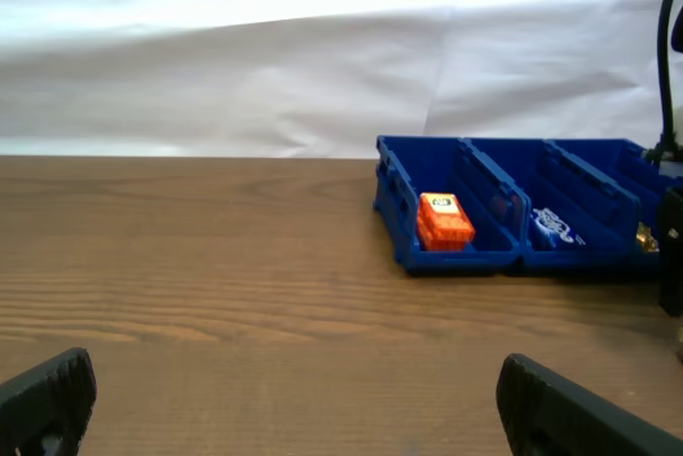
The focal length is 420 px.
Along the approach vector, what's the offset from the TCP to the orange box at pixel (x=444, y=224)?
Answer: 28.4 centimetres
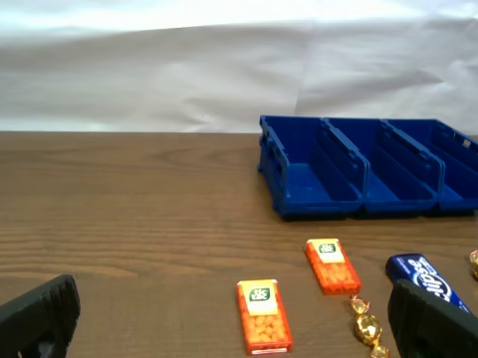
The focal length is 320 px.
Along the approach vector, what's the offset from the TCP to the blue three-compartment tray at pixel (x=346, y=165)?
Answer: 31.6 centimetres
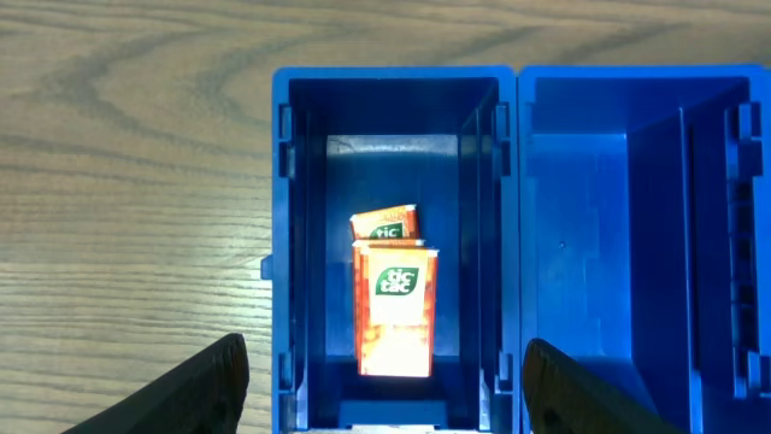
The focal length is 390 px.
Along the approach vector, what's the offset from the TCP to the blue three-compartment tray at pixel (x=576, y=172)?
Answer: 15.1 centimetres
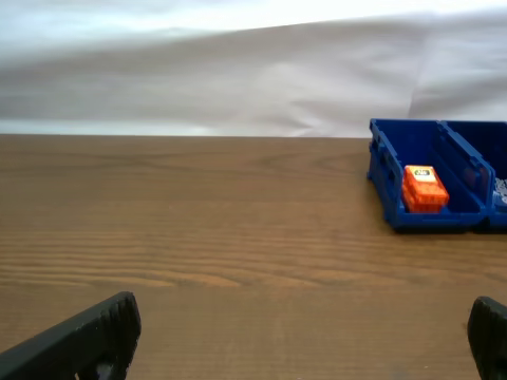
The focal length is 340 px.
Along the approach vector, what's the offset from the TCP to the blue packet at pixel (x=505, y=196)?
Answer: 33.0 centimetres
